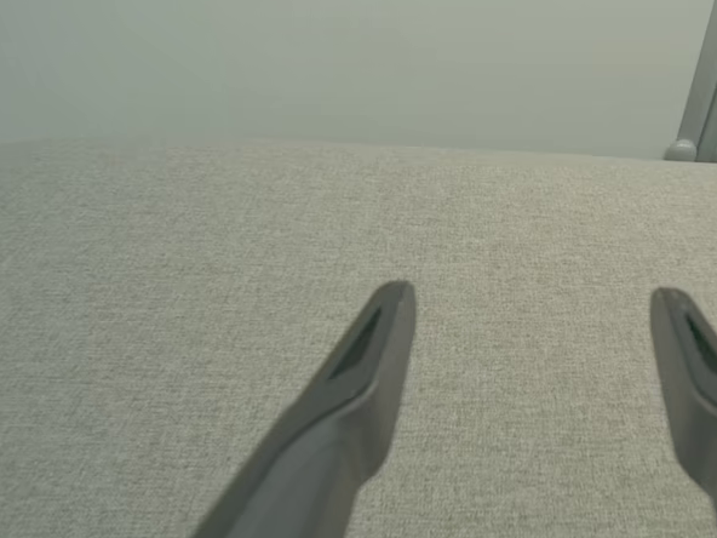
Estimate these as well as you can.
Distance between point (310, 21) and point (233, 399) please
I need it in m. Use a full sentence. The direct distance between point (310, 21) and point (233, 399) works out to 0.501 m.
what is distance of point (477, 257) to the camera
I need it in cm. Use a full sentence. From the lens, point (477, 257) is about 28.0 cm away.
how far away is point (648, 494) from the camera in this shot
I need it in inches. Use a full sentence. Along the camera's viewing axis, point (648, 494) is 7.0 in out.
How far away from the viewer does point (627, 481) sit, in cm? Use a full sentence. The z-distance from the camera to point (627, 481) is 18.3 cm.
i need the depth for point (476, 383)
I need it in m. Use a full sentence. Point (476, 383) appears at a camera distance of 0.221 m.
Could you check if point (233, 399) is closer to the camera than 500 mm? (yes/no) yes
